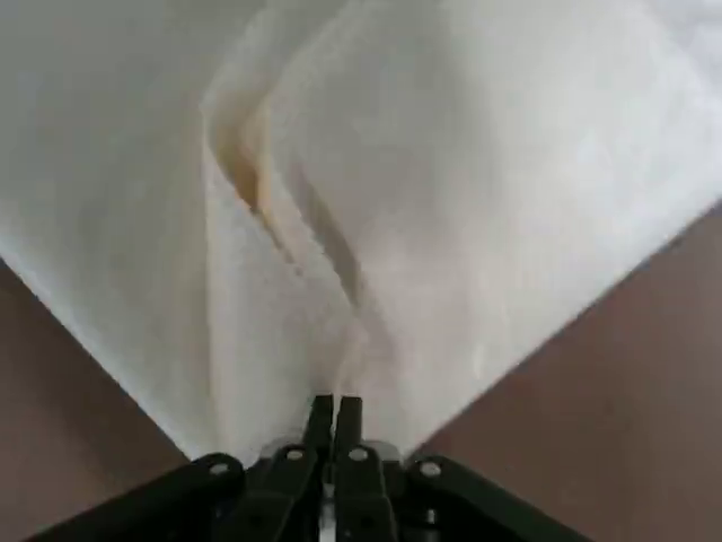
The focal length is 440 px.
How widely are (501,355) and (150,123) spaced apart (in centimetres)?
17.5

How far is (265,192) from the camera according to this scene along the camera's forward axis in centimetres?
16.5

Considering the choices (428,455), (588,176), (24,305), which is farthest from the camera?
(588,176)

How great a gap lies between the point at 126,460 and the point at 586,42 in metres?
0.28

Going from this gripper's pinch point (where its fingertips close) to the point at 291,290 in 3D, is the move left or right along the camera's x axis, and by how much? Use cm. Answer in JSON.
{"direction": "left", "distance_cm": 2.0}

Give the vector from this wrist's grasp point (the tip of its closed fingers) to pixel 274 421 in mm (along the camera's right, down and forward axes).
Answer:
(-29, 10, 27)

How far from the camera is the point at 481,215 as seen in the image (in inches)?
7.40

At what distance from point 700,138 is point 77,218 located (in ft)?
0.87

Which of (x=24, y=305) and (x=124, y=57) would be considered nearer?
(x=124, y=57)

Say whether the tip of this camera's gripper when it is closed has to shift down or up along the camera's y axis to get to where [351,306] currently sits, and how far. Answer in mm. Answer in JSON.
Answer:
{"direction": "up", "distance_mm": 38}

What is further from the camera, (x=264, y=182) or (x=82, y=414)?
(x=82, y=414)

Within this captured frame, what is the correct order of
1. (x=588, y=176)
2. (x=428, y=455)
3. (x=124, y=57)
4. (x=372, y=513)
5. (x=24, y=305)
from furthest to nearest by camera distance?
1. (x=588, y=176)
2. (x=24, y=305)
3. (x=124, y=57)
4. (x=428, y=455)
5. (x=372, y=513)

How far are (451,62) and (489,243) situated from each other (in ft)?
0.25

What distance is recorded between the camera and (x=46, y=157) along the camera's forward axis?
0.488 ft

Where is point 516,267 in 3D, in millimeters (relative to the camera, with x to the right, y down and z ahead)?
(69, -5, 198)

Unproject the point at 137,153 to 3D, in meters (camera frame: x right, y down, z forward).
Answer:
(-0.082, -0.045, 0.157)

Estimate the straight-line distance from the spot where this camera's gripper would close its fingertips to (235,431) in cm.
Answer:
6.0

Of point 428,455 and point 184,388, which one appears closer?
point 428,455

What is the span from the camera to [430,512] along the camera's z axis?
0.327 feet

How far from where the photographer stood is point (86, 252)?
0.16 m

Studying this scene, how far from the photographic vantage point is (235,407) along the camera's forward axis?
0.611 ft

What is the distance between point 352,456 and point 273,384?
80 mm

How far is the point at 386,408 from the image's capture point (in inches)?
7.72

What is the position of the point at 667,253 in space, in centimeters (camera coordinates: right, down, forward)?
(16.3, -1.3, 23.3)

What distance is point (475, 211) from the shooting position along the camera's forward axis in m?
0.19

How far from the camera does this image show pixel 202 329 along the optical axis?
18.0 cm

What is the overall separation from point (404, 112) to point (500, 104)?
0.04 m
